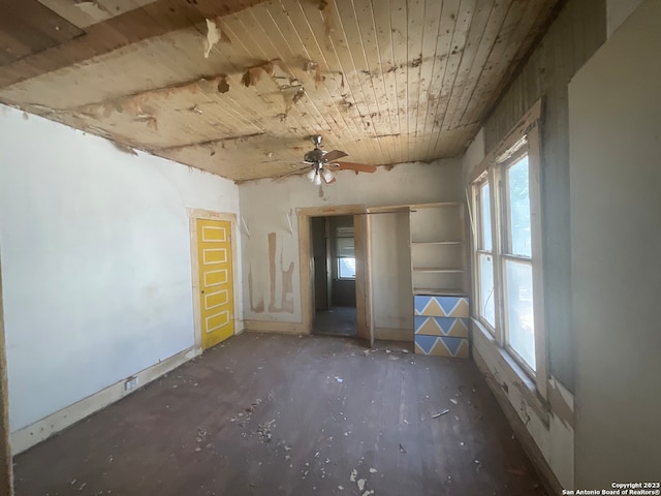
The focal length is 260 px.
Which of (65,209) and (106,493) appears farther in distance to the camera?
(65,209)

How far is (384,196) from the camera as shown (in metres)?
4.09

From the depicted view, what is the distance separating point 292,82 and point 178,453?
2.84 metres

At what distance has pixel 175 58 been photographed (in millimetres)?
1600

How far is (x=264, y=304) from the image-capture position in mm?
4664

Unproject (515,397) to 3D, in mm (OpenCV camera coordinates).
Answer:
(1425, 1147, 2037)

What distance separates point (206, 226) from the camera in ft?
13.2

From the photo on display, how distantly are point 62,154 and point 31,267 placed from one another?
1004 millimetres

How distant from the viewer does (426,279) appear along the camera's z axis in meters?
3.88

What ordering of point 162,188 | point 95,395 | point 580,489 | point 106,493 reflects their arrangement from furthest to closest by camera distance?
point 162,188, point 95,395, point 106,493, point 580,489

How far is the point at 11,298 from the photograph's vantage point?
2.01 meters

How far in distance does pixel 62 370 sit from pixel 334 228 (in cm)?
519

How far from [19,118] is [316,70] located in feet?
7.83

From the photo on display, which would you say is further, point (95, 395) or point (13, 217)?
point (95, 395)

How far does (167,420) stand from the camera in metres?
2.37

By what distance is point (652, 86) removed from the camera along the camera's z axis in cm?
72

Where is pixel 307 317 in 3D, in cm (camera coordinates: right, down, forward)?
(-39, 118, 447)

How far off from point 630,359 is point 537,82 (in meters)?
1.56

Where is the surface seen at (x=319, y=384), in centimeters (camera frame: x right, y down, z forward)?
(-12, 148, 287)

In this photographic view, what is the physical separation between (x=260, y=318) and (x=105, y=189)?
9.57 feet

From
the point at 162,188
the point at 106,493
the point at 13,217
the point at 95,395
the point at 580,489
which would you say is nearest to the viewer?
the point at 580,489

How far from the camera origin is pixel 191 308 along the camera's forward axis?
3.66 metres

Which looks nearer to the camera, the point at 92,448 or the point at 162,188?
the point at 92,448
